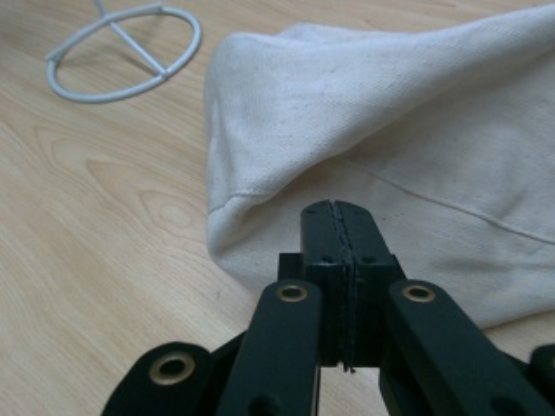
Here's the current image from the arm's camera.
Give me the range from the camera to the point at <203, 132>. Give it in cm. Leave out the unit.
26.2
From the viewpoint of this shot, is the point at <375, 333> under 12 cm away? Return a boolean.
true
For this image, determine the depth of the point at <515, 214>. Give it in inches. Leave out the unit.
6.1
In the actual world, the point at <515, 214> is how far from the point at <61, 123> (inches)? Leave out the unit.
12.1
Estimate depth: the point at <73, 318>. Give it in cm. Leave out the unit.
19.7
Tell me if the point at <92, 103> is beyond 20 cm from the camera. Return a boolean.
true
